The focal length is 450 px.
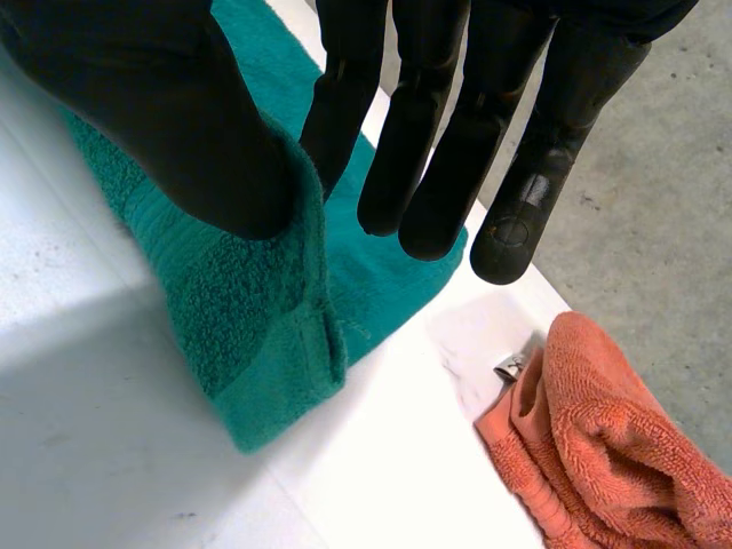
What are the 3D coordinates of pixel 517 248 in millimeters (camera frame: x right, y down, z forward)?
(41, -6, 119)

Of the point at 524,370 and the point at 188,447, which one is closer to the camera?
the point at 188,447

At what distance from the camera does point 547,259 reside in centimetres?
63.0

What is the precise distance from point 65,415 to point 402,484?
0.143m

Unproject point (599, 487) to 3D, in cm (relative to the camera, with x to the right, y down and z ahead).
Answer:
(12.5, 11.4, 23.4)

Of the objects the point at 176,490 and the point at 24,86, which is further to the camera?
the point at 24,86

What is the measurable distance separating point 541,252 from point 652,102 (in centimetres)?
22.2

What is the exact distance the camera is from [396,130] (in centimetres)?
14.1

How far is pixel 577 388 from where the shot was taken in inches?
9.74

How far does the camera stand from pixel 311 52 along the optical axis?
0.529m

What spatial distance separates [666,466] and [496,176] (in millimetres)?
463

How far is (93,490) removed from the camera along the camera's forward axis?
12.9 cm

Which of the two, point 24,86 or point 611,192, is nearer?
point 24,86

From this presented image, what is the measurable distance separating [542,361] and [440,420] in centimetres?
11.5

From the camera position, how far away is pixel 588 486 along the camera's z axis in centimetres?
23.6

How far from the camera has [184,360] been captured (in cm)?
17.1

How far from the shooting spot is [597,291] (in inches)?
24.13
